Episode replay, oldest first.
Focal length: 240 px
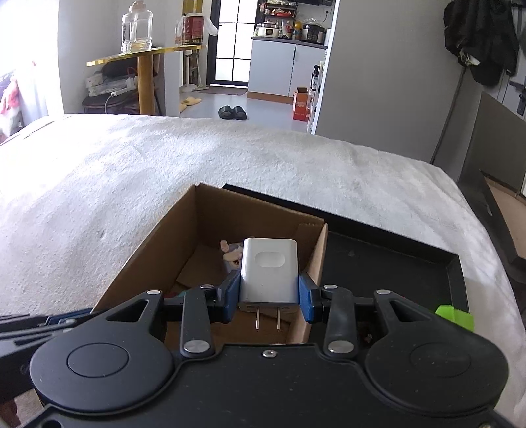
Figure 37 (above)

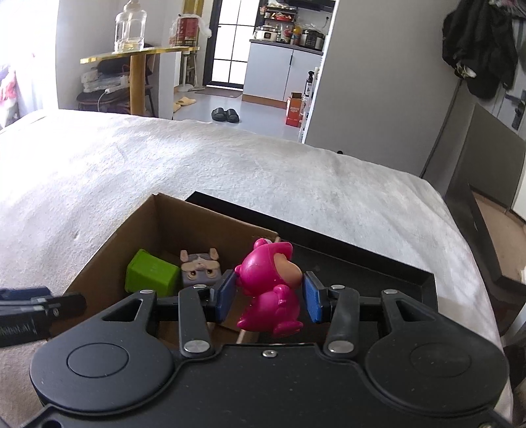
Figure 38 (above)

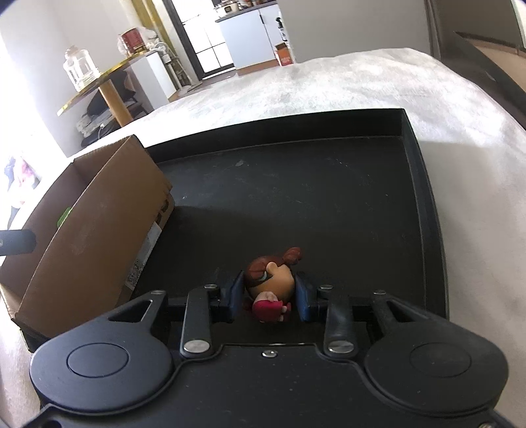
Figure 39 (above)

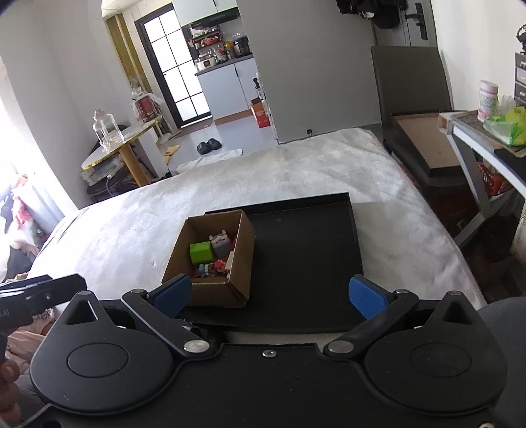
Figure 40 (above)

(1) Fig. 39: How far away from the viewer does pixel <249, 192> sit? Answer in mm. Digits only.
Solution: 243
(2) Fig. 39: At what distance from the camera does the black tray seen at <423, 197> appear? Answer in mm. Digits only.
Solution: 155
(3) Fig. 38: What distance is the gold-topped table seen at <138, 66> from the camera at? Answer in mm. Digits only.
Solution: 820
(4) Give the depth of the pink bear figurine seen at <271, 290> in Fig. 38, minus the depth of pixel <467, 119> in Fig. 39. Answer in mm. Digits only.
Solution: -96
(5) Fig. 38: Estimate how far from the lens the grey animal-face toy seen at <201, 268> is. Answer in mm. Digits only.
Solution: 251
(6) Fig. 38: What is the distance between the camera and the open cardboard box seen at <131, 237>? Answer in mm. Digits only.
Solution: 230
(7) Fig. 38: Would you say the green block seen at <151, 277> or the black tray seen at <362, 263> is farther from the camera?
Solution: black tray
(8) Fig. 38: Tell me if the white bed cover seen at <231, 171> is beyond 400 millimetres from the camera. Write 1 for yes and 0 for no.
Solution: 1
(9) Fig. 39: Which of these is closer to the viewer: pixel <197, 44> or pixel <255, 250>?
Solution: pixel <255, 250>
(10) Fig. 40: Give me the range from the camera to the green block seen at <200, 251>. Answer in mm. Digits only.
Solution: 541
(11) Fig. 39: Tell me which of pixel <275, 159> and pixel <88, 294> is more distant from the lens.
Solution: pixel <275, 159>
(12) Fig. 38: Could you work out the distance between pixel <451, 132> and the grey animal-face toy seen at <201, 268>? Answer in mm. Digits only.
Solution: 1733
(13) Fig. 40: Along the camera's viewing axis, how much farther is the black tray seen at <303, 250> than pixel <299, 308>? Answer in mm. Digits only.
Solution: 105
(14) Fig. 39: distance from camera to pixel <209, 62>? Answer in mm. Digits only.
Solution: 2825
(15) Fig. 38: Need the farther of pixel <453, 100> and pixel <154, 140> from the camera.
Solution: pixel <453, 100>
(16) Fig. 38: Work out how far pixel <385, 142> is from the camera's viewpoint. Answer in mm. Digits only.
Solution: 1509
